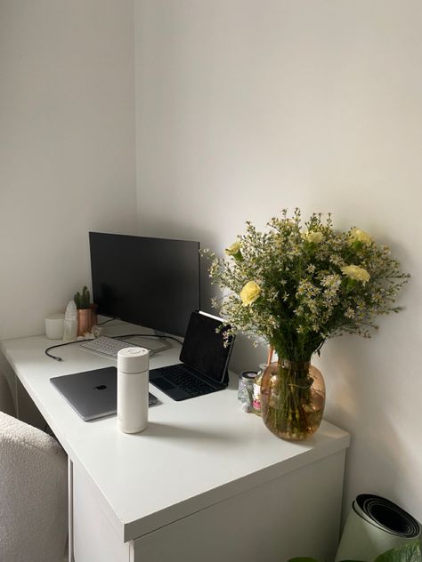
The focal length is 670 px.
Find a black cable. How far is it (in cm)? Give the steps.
Location: (110, 336)
Edge pixels: (44, 352), (176, 338)
Apparent size = sqrt((176 - 44)^2 + (352 - 338)^2) = 133 px
True size ≈ 44.1 cm
Depth = focal length * true size / apparent size = 670 * 44.1 / 133 = 222.2 cm
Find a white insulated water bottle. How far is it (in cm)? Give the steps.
Location: (133, 389)
Edge pixels: (132, 432), (133, 348)
Apparent size = sqrt((133 - 132)^2 + (432 - 348)^2) = 84 px
True size ≈ 19.9 cm
Depth = focal length * true size / apparent size = 670 * 19.9 / 84 = 158.7 cm
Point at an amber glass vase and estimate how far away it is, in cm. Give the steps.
Location: (292, 398)
Edge pixels: (290, 361), (294, 439)
Apparent size = sqrt((294 - 290)^2 + (439 - 361)^2) = 78 px
True size ≈ 18.6 cm
Depth = focal length * true size / apparent size = 670 * 18.6 / 78 = 159.8 cm
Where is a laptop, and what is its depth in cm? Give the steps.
Location: (92, 392)
Edge pixels: (52, 383), (157, 401)
Apparent size = sqrt((157 - 52)^2 + (401 - 383)^2) = 107 px
True size ≈ 28.9 cm
Depth = focal length * true size / apparent size = 670 * 28.9 / 107 = 181.0 cm
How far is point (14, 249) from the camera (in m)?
2.27
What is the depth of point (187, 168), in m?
2.21
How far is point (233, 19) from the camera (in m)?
1.92
